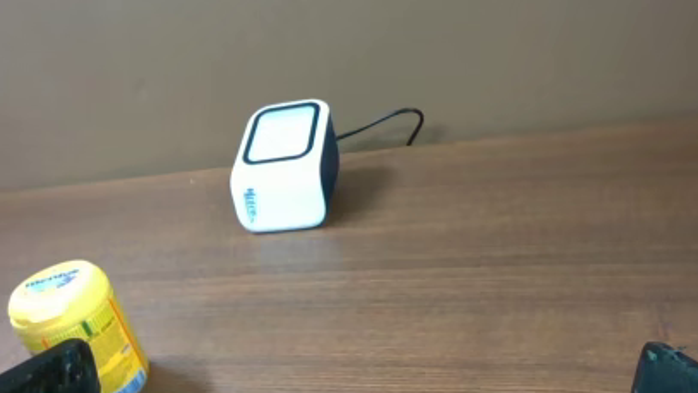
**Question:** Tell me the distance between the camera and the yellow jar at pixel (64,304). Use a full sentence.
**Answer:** The photo places the yellow jar at pixel (64,304) at a depth of 33.1 centimetres.

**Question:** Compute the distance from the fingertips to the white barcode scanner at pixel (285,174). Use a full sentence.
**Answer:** The Euclidean distance from the gripper fingertips to the white barcode scanner at pixel (285,174) is 42.4 centimetres.

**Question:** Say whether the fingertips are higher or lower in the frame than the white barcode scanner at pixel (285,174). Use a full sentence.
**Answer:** The fingertips are lower in the frame.

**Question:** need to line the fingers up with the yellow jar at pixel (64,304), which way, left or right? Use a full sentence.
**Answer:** To line up with the yellow jar at pixel (64,304), the gripper must shift left.

